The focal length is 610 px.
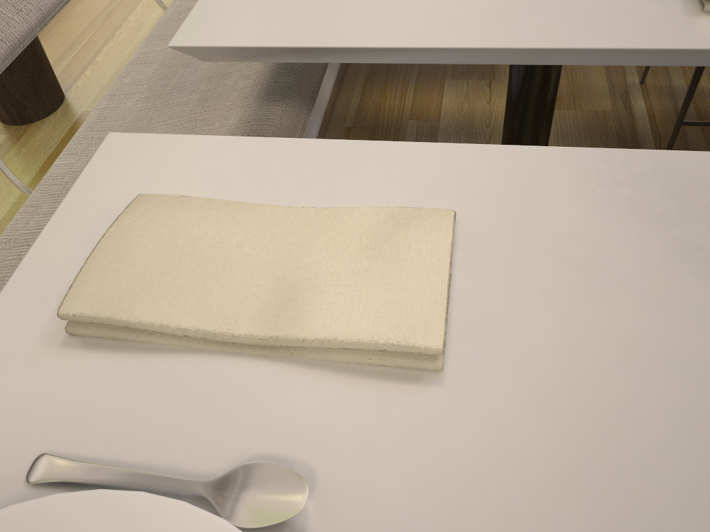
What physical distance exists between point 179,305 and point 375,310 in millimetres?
139

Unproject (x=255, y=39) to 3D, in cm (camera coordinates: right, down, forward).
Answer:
(-12, -23, 71)

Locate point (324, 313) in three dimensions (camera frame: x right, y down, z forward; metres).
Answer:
(-0.02, 0.05, 0.42)

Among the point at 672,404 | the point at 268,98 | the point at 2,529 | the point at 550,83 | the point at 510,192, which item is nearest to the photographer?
the point at 2,529

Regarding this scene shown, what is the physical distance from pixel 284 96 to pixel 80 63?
151cm

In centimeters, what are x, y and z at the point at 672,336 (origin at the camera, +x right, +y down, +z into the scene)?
(21, 6, 40)

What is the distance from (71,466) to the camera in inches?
14.7

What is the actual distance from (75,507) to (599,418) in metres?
0.30

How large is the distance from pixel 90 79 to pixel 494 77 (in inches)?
54.2

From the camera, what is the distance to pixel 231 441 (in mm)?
383

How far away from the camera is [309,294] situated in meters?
0.43

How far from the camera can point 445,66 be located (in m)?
1.99

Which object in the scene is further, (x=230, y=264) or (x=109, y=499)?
(x=230, y=264)

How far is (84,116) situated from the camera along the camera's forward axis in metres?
1.99

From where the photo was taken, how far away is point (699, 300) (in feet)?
1.38

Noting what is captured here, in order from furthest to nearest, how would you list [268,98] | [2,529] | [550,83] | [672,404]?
[550,83] > [268,98] > [672,404] > [2,529]

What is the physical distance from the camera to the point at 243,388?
408mm

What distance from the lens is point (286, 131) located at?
1.02m

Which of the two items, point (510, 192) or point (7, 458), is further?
point (510, 192)

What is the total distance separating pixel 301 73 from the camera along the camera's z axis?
111cm

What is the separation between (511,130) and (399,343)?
1.00 m

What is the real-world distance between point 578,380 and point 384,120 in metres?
1.51

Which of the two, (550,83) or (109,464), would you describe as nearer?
(109,464)
